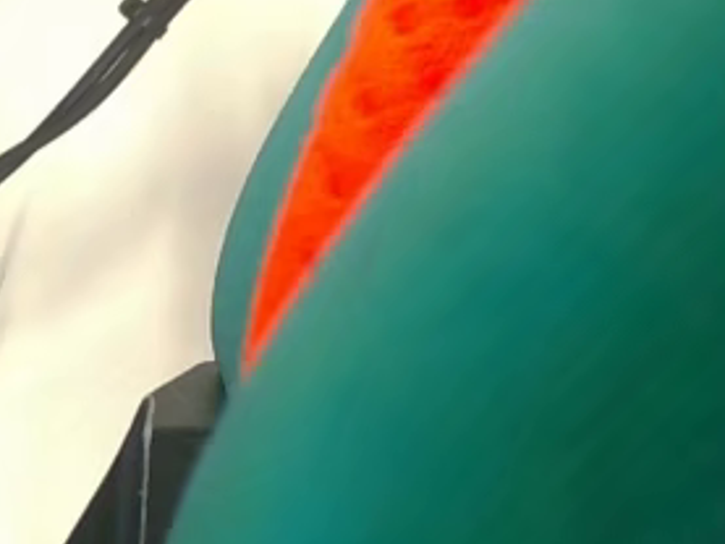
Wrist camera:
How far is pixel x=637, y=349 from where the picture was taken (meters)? 0.055
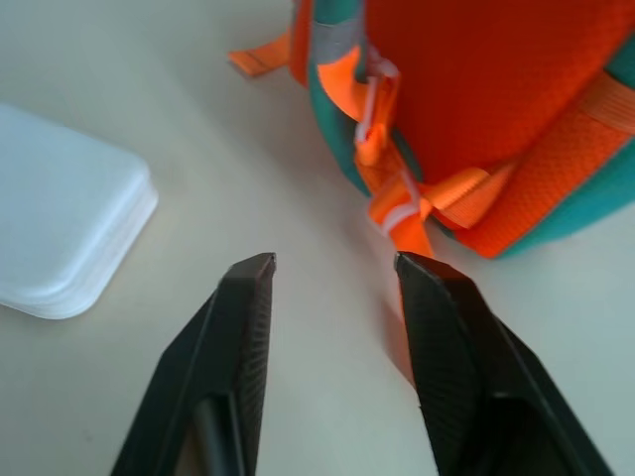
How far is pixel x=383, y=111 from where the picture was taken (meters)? 0.175
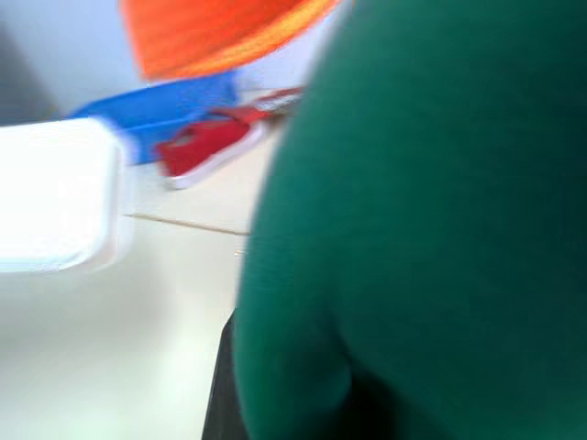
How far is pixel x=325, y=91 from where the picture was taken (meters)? 0.059
